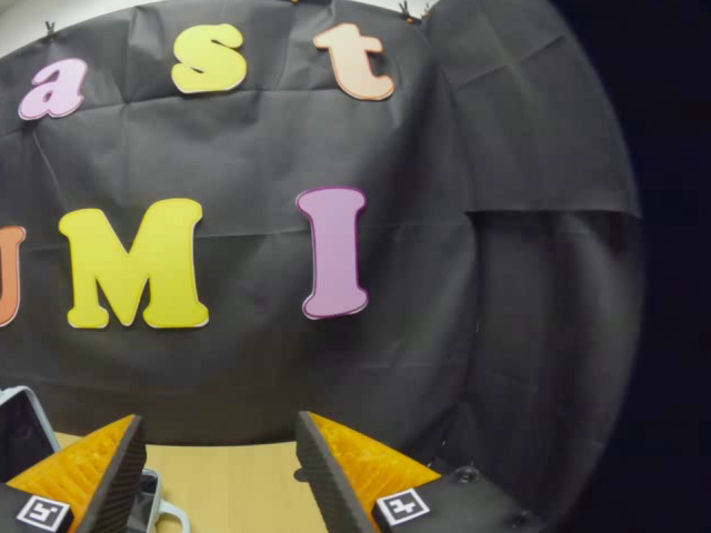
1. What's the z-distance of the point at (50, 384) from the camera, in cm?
61.1 centimeters
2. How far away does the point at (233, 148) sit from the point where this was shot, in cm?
72.3 centimeters
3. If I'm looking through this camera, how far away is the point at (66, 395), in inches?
24.5 inches
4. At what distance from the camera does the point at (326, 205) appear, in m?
0.776 meters
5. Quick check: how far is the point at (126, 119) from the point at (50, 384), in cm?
77.4 centimeters
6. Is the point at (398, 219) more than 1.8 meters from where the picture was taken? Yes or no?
no
